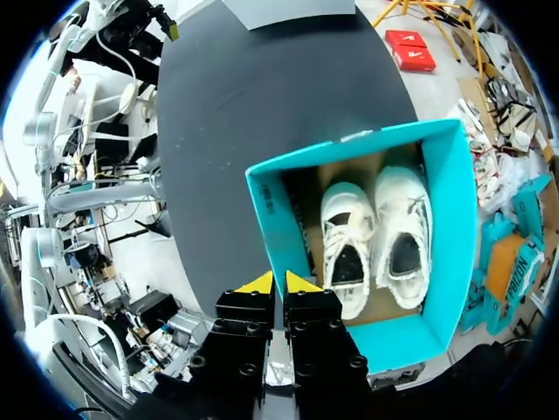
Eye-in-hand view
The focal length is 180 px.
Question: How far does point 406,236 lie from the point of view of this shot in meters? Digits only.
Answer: 0.222

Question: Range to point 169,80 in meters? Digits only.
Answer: 0.426

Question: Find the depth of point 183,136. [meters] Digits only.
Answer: 0.429

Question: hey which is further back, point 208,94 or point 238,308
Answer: point 208,94

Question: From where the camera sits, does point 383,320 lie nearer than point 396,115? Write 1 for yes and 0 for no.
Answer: 0

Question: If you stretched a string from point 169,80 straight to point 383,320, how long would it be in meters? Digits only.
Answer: 0.942

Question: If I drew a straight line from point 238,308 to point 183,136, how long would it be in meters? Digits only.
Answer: 0.494

